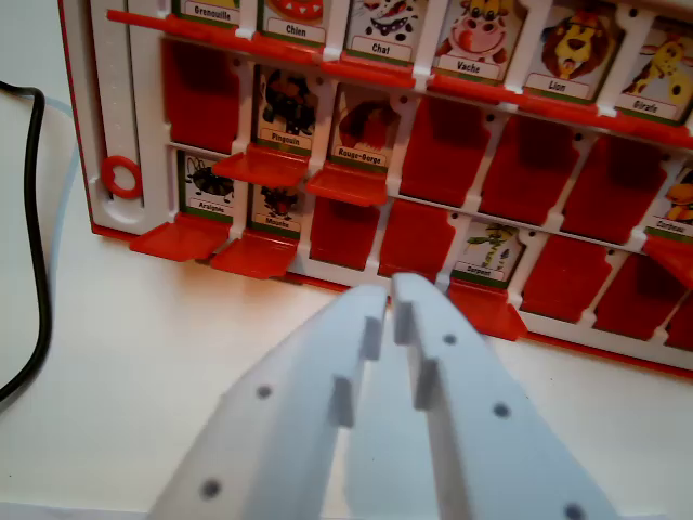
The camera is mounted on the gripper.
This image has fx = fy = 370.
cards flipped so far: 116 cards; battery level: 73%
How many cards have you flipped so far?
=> 116 cards
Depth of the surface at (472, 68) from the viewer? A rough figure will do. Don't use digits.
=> Five inches
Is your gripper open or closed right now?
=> It is closed or very nearly closed.
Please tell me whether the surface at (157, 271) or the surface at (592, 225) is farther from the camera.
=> The surface at (157, 271)
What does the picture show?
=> Your pale gripper is above a white surface, facing a red and white game board with flip-up frames, some of them showing animal cards labelled in French, and a black cable lies off to the left.
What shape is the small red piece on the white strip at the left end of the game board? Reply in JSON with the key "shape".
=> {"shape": "ring"}
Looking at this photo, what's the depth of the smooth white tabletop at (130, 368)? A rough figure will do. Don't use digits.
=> Seven inches
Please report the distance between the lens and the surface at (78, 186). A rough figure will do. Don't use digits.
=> Eight inches
